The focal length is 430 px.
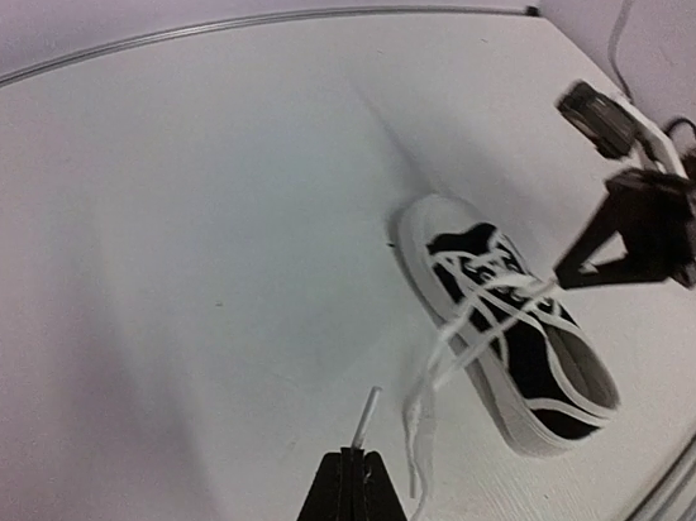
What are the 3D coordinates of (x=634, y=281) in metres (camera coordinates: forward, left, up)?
(0.244, -0.191, -0.015)

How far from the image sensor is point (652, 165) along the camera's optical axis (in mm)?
238

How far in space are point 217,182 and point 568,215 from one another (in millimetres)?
378

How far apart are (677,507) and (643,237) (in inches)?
11.31

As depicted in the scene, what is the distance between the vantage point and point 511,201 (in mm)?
435

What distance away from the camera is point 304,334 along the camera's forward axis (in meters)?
0.322

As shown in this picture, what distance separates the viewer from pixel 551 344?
0.280 m

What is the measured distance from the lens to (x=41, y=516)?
21.2 centimetres

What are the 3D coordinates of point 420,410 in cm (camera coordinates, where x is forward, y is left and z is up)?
(31.0, -5.5, -11.4)

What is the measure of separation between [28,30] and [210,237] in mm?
418

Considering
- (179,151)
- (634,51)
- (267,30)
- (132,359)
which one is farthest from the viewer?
(634,51)

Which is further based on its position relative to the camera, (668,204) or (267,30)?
(267,30)

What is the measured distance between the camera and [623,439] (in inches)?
12.72

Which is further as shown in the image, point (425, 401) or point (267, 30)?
point (267, 30)

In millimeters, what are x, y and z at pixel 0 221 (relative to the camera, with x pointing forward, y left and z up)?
(310, 323, 33)

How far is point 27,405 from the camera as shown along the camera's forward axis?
0.248m

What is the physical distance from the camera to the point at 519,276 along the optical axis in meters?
0.315

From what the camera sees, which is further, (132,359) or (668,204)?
(132,359)

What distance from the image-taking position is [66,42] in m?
0.447

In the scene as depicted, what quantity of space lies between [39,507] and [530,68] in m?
0.793

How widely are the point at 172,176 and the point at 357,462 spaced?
0.349 metres

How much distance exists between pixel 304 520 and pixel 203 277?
0.937 feet

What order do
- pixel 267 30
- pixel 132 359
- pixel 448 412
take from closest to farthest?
1. pixel 132 359
2. pixel 448 412
3. pixel 267 30
